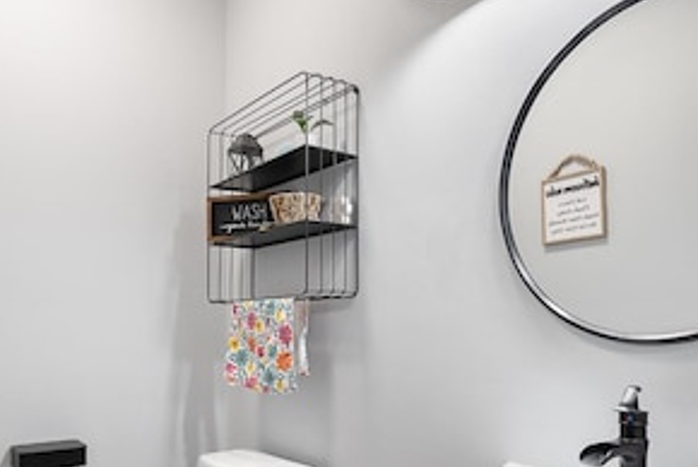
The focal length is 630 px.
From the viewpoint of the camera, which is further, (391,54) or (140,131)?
(140,131)

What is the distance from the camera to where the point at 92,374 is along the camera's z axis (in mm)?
2044

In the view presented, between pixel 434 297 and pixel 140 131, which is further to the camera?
pixel 140 131

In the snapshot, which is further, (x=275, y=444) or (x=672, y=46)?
(x=275, y=444)

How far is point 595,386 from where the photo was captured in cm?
125

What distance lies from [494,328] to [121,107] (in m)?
1.54

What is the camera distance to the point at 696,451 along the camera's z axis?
1093 mm

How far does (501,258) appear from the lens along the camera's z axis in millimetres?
1463

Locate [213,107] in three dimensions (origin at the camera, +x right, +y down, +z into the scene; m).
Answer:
(-0.54, -0.48, 2.51)

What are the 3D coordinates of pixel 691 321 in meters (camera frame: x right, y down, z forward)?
(0.60, 0.16, 1.13)

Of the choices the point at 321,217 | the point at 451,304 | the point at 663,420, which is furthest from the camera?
the point at 321,217

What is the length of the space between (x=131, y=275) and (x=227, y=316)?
0.40m

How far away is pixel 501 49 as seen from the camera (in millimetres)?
1525

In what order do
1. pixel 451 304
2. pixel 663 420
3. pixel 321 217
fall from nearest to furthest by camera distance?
pixel 663 420
pixel 451 304
pixel 321 217

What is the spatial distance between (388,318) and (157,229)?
1005 millimetres

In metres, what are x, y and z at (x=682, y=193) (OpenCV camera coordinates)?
(0.59, -0.06, 1.18)

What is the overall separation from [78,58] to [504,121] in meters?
1.49

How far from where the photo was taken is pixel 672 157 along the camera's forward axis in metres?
1.20

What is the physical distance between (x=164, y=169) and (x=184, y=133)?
0.55 feet

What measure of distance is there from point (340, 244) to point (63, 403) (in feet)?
3.48

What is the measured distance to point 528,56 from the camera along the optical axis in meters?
1.47

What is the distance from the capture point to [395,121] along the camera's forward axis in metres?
1.78

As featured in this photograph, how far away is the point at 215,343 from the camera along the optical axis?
235 centimetres
